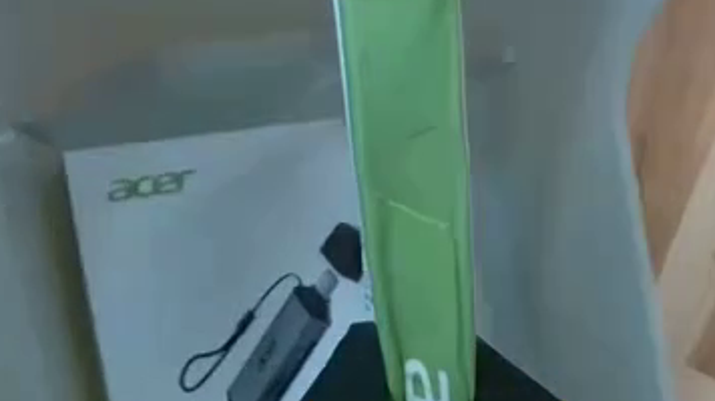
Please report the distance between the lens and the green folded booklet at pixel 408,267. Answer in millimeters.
Estimated at 77 millimeters.

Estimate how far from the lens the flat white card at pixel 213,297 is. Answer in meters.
It's 0.175 meters away.

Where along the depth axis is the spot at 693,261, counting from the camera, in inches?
It's about 8.7 inches away.

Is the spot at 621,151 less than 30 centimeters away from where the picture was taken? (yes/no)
yes

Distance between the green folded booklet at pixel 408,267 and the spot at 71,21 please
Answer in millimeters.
Estimated: 101 millimeters.

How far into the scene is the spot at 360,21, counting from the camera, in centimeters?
Depth: 7.4 centimeters.

